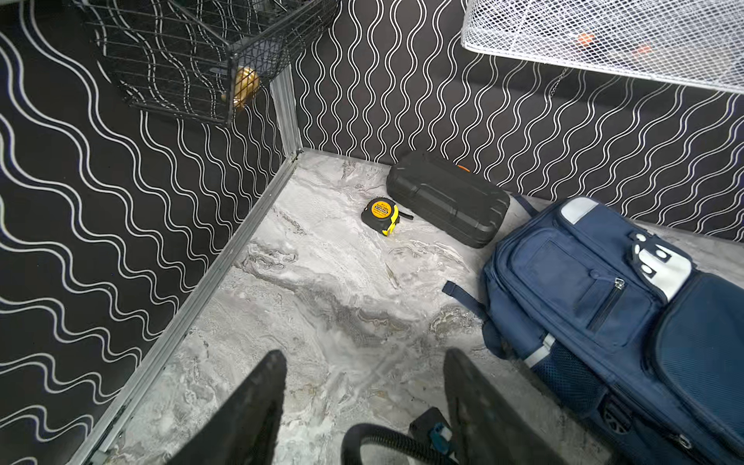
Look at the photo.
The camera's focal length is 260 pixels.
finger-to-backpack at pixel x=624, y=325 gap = 444 millimetres
